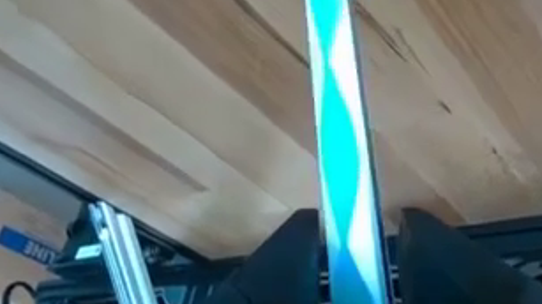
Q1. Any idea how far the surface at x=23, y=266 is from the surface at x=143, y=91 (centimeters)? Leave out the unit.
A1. 339.1

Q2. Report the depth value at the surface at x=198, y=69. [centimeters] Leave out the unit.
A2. 26.0

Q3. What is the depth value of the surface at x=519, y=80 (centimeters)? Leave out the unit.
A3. 21.9

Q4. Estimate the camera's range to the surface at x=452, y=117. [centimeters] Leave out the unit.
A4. 24.9

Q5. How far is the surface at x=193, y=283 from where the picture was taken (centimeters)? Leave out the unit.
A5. 48.0

